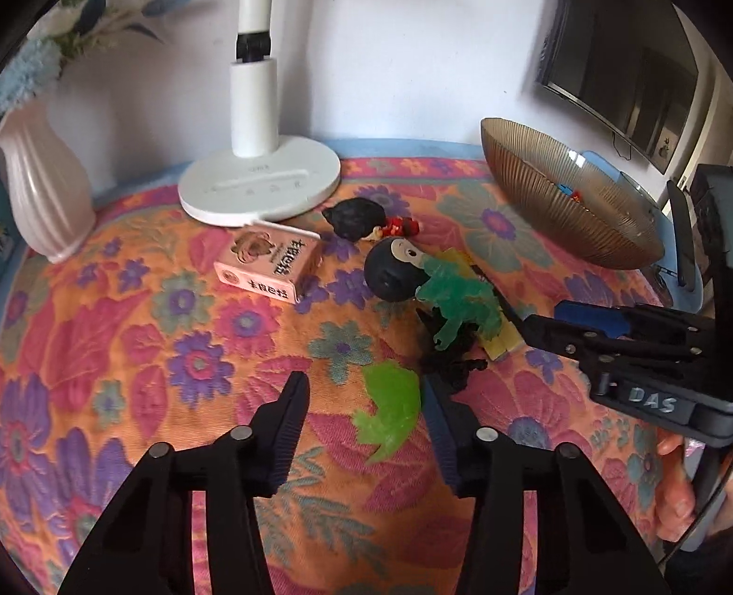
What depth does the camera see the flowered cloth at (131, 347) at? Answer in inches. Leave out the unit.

5.0

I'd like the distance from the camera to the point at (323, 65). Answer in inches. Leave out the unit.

10.2

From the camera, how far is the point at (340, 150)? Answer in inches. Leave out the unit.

11.6

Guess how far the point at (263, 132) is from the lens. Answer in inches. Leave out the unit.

9.1

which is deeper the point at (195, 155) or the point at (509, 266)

point at (195, 155)

